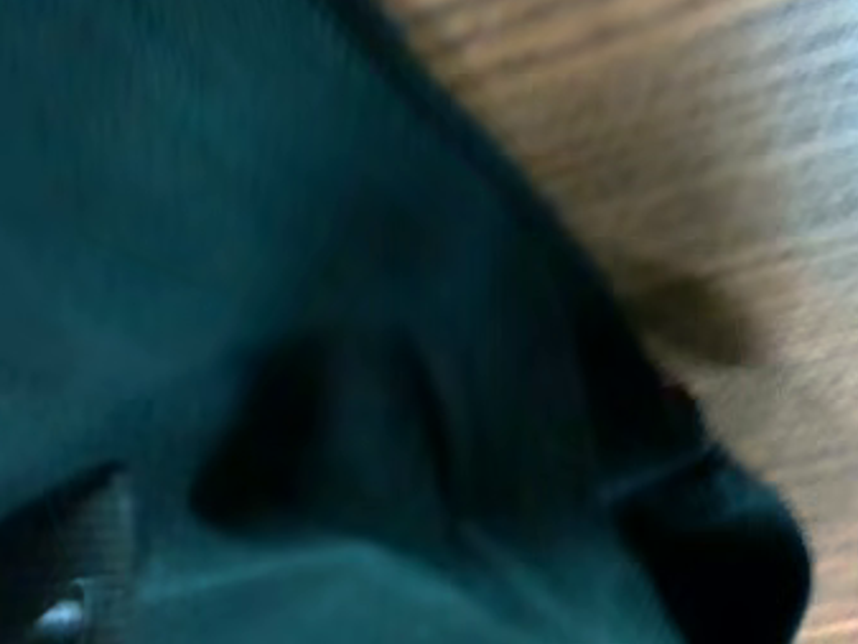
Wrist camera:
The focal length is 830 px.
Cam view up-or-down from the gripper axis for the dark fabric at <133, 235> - up
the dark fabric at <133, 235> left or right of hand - left
